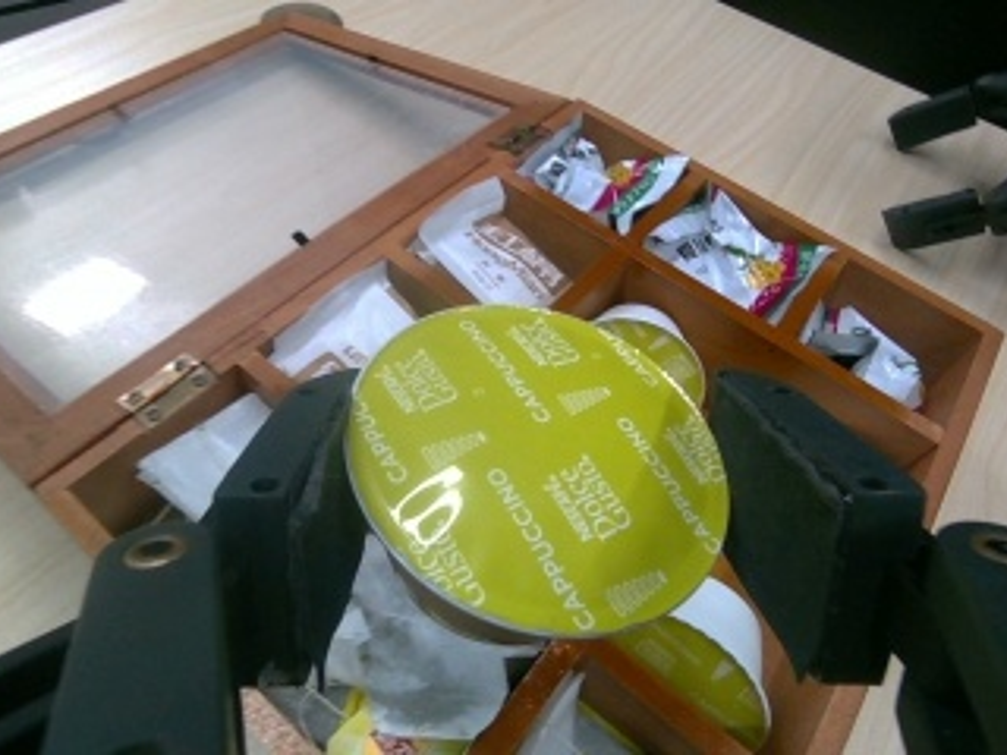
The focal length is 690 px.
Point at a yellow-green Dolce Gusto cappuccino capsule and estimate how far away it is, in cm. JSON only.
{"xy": [533, 464], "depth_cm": 9.0}
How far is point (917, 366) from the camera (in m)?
0.267
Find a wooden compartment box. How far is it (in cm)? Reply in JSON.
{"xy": [165, 215], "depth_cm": 30.2}
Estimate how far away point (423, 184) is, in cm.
26.7
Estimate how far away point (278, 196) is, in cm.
31.7
